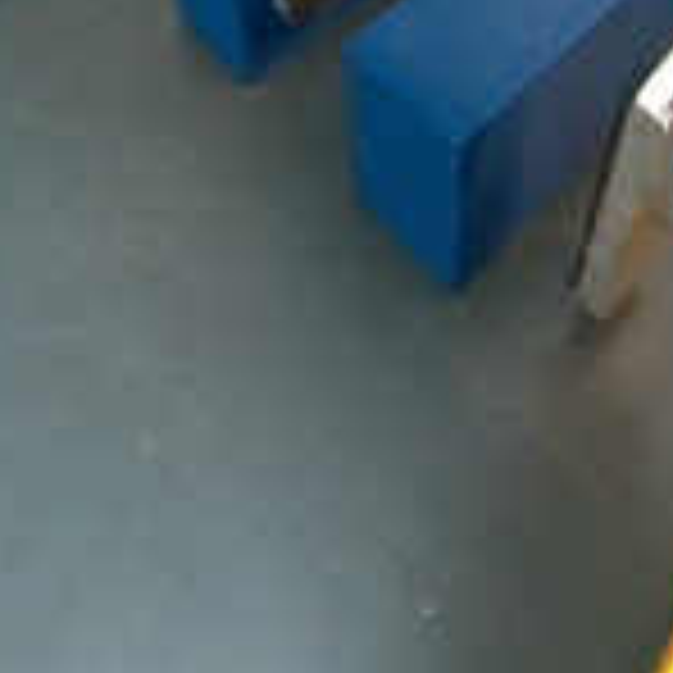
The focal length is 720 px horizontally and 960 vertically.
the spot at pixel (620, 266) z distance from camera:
13.2 centimetres.
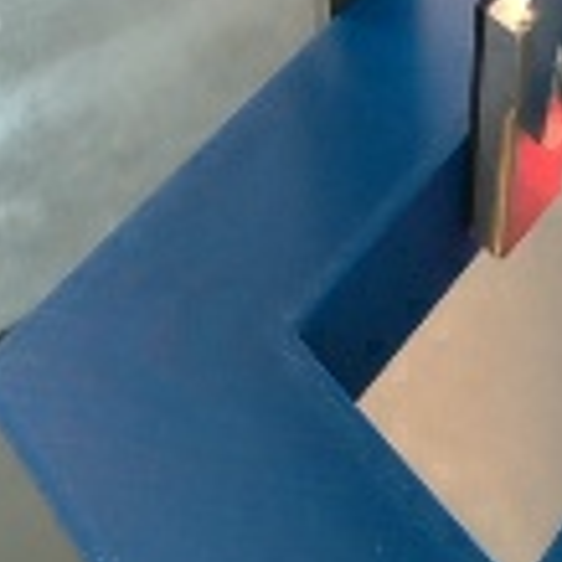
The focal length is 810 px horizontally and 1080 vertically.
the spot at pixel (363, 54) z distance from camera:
14.6 centimetres.
